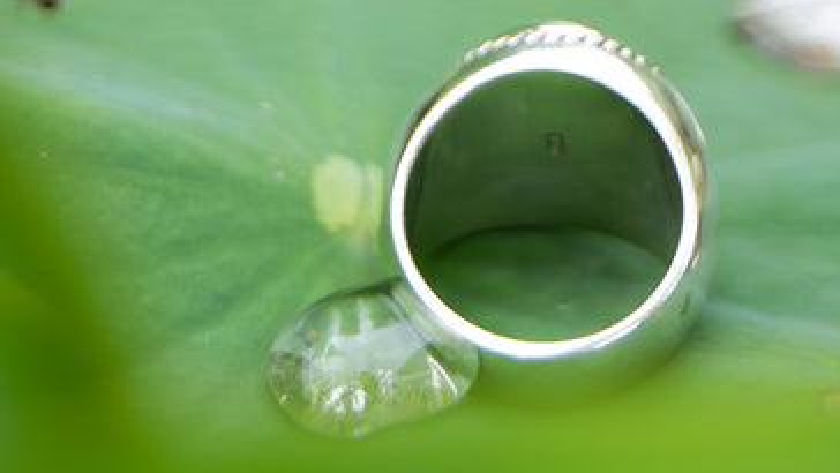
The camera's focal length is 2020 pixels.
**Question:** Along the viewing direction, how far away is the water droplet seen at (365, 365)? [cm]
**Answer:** 12.7 centimeters

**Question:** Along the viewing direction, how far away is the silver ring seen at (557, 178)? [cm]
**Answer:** 14.1 centimeters

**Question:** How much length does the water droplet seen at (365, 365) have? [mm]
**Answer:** 13 millimeters

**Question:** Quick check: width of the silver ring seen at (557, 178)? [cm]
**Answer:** 2.3 centimeters

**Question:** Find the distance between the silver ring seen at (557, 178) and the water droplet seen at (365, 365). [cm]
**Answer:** 2.2 centimeters

